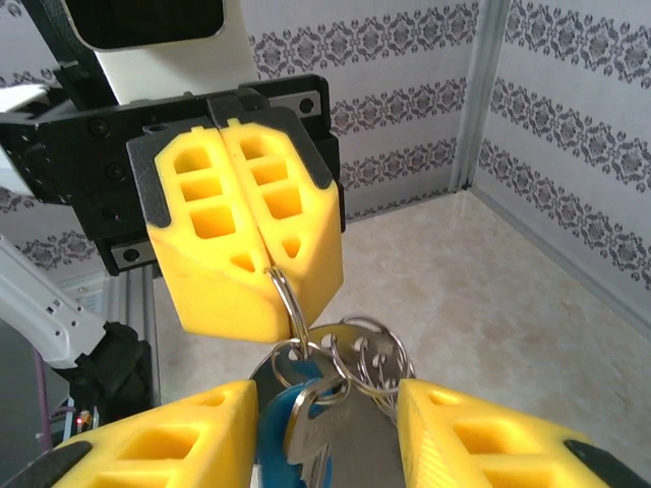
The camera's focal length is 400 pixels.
<question>How far to the left or right of where the gripper is pointing is the key seen at (315, 426)? Tell me briefly.</question>
<answer>0.3 cm to the left.</answer>
<question>If I wanted my jaws lined up with the blue plastic tag, how far would I slide sideways? Tell me briefly.</question>
<answer>My estimate is 1.3 cm to the left.</answer>
